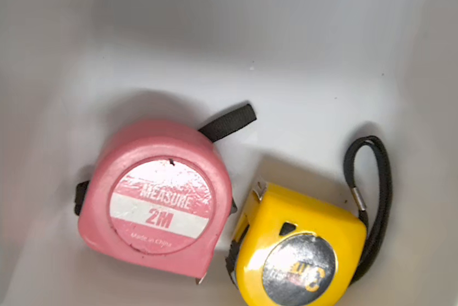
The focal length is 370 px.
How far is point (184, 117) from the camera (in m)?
0.16
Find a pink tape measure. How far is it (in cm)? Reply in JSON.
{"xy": [154, 203], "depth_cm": 14.8}
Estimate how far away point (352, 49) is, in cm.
16.5
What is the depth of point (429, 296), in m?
0.15
